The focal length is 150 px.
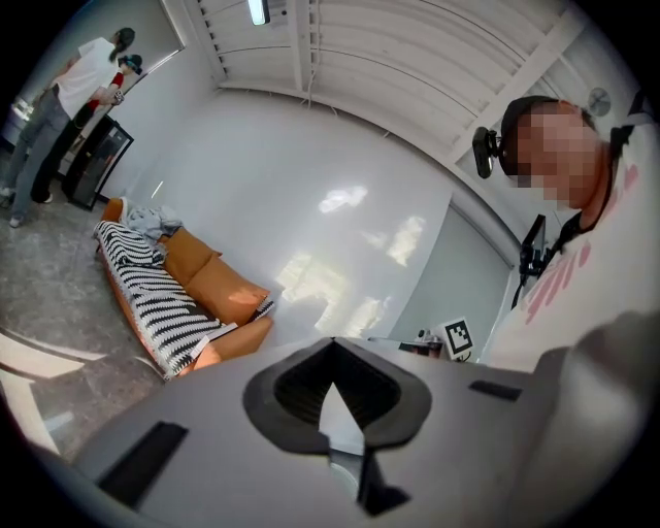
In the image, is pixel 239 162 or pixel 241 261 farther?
pixel 239 162

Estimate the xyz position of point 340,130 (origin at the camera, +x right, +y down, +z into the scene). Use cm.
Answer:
(11.4, -144.2, 139.5)

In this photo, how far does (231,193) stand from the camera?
122.8 cm

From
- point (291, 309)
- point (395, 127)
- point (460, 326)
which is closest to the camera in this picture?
point (460, 326)

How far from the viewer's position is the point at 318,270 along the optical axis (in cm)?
116.7

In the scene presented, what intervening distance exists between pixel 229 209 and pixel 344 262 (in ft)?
3.66

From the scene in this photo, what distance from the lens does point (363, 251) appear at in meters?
1.21

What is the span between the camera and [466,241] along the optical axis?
137.4 centimetres

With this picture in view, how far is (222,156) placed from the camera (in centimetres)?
128.8

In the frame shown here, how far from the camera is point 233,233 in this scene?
117.3cm

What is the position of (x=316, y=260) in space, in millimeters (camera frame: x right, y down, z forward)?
(-109, -13, 1178)

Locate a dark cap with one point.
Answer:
[535, 104]

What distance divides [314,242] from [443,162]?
1612 millimetres

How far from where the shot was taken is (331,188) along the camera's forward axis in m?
1.28

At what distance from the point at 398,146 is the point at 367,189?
75.0 centimetres

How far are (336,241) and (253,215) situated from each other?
74.3 centimetres

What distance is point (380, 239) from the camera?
1227 millimetres
